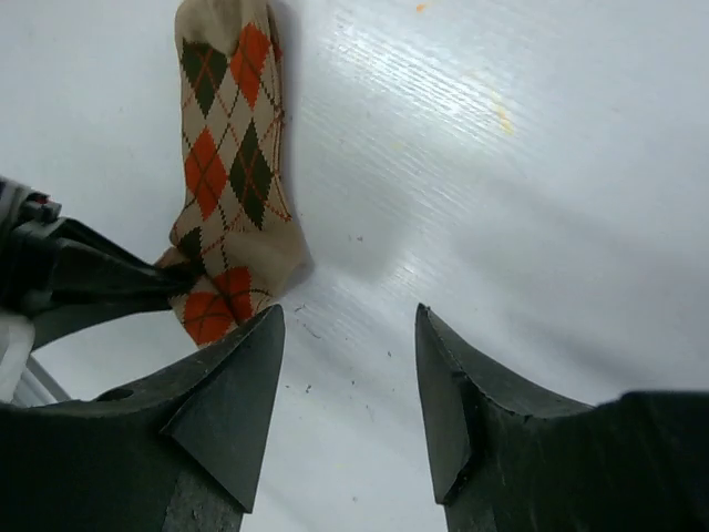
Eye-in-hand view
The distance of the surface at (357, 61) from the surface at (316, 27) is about 3 cm.
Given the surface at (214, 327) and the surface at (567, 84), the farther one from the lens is the surface at (214, 327).
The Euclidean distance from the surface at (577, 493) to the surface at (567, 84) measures 19 cm.
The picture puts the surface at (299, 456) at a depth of 29 cm.
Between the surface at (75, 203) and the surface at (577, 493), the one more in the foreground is the surface at (577, 493).
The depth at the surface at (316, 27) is 24 cm.
